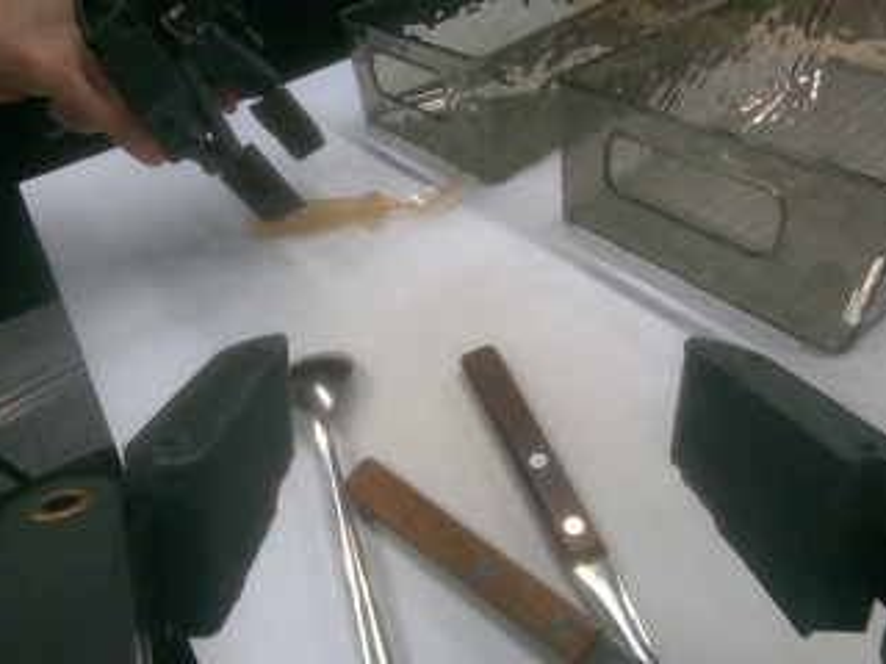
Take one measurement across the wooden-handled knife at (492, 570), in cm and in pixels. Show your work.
Real span ≈ 1.3 cm
Opposite edges: (476, 591), (503, 556)
Span in pixels = sqrt((503 - 476)^2 + (591 - 556)^2) = 44 px
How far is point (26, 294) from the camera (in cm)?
130.1
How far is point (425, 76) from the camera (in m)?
0.354
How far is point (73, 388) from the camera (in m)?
1.230
